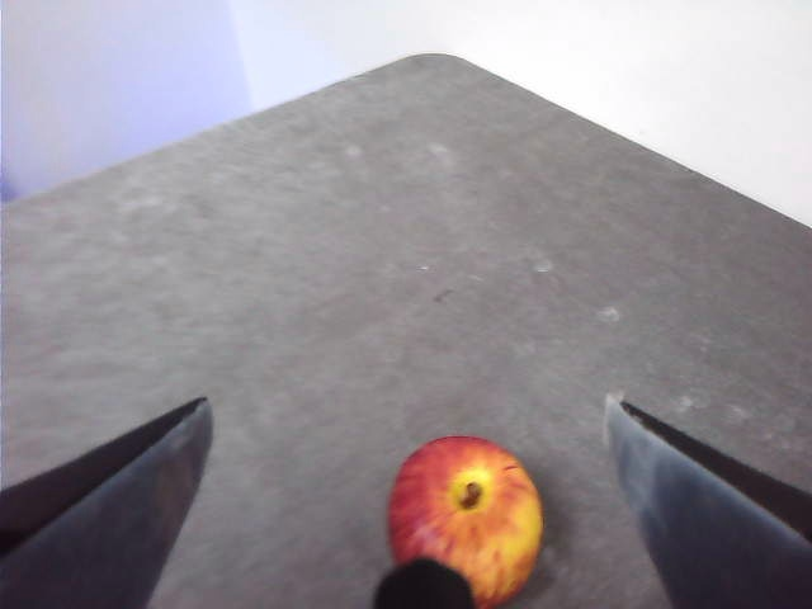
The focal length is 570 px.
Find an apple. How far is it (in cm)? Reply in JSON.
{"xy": [463, 501], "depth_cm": 25.2}
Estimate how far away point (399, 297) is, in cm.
43.0
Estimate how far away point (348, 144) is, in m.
0.582
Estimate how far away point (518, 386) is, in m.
0.371
